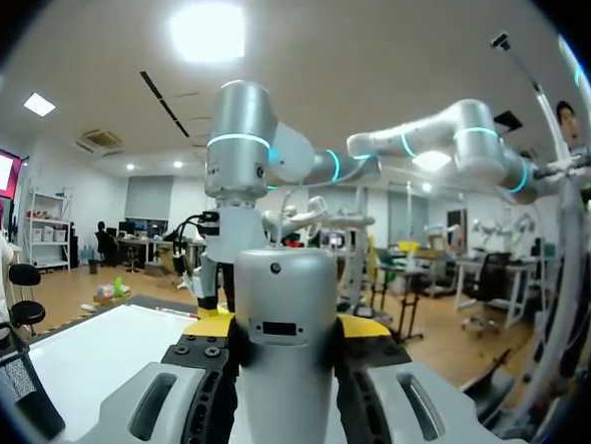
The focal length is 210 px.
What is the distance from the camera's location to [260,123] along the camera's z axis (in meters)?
0.294

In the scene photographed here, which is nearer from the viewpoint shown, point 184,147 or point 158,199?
point 184,147

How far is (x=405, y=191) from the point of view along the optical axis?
4547 mm

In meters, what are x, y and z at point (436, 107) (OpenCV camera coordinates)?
(1.751, -1.420, 1.922)

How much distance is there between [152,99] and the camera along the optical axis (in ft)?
6.349

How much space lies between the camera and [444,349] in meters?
1.331

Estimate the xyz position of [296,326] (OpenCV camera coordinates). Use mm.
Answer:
(0, 41, 76)

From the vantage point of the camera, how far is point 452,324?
1810 mm

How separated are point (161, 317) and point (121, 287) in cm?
228.1

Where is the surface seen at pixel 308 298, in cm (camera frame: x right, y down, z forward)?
(0.5, 2.9, 7.8)

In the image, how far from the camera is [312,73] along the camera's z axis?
1.799 metres

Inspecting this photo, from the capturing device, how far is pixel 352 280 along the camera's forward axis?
206.8cm

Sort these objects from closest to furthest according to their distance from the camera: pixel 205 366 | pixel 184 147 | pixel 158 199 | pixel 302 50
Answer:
pixel 205 366 → pixel 302 50 → pixel 184 147 → pixel 158 199

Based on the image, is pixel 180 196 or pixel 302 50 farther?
pixel 180 196

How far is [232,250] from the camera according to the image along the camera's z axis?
28.8 centimetres

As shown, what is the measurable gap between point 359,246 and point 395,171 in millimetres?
2855

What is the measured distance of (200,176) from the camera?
4701 millimetres

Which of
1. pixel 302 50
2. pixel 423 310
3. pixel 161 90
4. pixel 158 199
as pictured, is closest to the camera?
pixel 302 50

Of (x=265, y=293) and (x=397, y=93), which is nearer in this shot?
(x=265, y=293)

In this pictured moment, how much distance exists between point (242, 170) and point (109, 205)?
233.02 inches

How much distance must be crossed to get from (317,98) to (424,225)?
3.938m

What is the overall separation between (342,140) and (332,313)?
3.587m

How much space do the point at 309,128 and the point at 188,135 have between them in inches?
79.65
